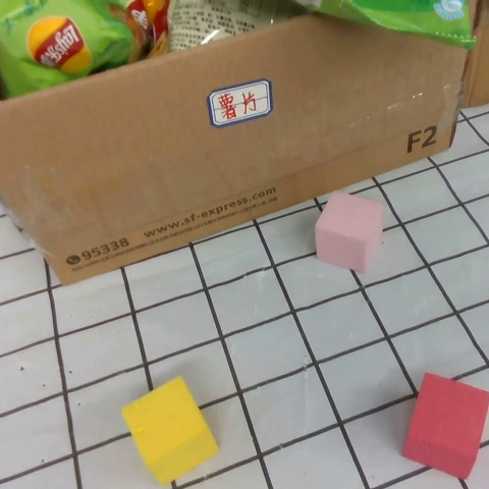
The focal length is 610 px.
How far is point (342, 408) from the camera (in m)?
0.363
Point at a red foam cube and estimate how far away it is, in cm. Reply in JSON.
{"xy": [446, 424], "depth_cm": 31.9}
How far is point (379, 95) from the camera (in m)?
0.402
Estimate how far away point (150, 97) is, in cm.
33.1
